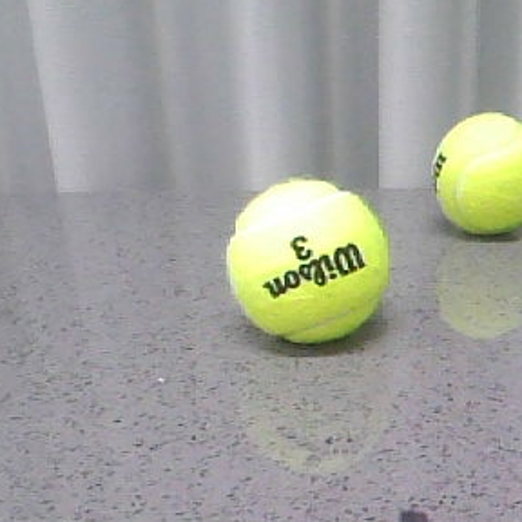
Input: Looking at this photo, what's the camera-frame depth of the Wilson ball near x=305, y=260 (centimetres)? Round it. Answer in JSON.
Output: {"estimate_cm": 36}
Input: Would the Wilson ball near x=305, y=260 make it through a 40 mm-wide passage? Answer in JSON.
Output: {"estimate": false}
